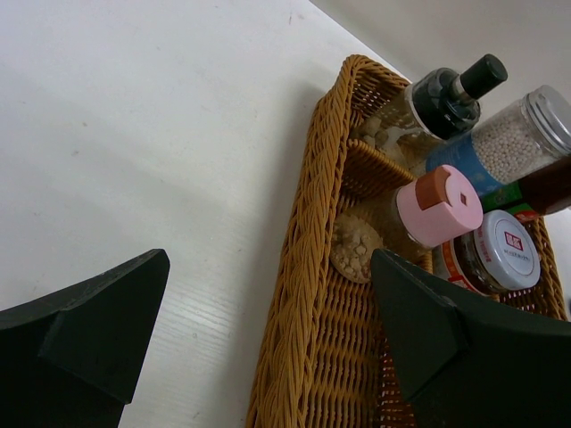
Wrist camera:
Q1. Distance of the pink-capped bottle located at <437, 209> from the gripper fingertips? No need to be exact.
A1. 5 in.

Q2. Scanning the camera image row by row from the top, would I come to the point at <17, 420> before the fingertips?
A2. No.

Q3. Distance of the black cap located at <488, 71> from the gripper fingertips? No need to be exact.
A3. 9 in.

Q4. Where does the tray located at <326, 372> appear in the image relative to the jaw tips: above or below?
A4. Below.

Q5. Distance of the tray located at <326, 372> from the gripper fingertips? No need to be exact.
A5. 6 in.

